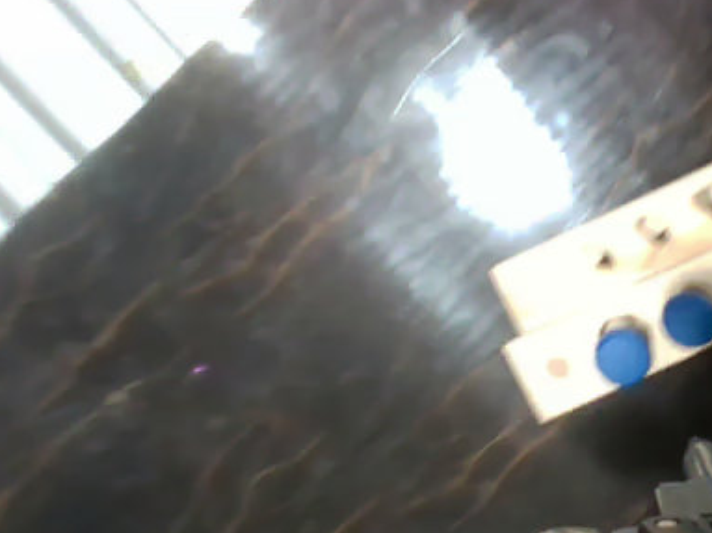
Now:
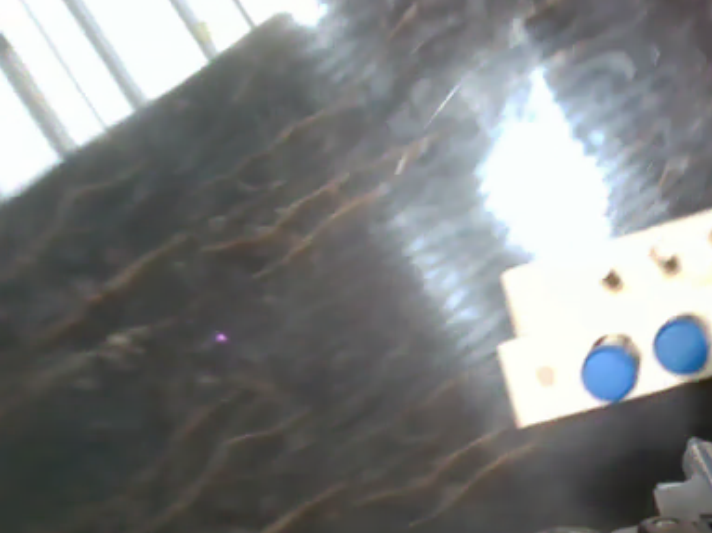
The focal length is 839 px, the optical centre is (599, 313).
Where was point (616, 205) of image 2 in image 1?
[592, 184]
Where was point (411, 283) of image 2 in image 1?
[400, 293]
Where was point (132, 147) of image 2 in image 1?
[89, 202]
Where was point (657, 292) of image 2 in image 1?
[652, 265]
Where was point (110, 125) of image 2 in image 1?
[56, 182]
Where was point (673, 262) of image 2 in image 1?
[664, 233]
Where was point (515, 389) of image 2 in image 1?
[530, 385]
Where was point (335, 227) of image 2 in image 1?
[313, 250]
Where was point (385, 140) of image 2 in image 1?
[344, 155]
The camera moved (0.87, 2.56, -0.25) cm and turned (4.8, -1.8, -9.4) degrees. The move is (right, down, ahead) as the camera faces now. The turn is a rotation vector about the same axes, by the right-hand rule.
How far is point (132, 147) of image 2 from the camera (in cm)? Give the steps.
Match in image 1: (89, 202)
Lens distortion: small
Without the rotation = (89, 202) rotated by (-4.8, 1.8, 9.4) degrees = (148, 197)
Parallax in y = 197 - 147 = 50 px
Pixels from centre = 197 - 313 = -116 px
Depth = (focal length × move down - pixels from centre × move ahead) / parallax = (839 × 2.56 - (-116) × (-0.25)) / 50 = (2147.84 - 29) / 50 = 2118.84 / 50 = 42.4 cm
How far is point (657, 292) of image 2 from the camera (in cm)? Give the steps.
Match in image 1: (652, 265)
Lens distortion: small
Without the rotation = (652, 265) rotated by (-4.8, 1.8, 9.4) degrees = (680, 346)
Parallax in y = 346 - 292 = 54 px
Pixels from centre = 346 - 313 = 33 px
Depth = (focal length × move down - pixels from centre × move ahead) / parallax = (839 × 2.56 - 33 × (-0.25)) / 54 = (2147.84 - (-8.25)) / 54 = 2156.09 / 54 = 39.9 cm
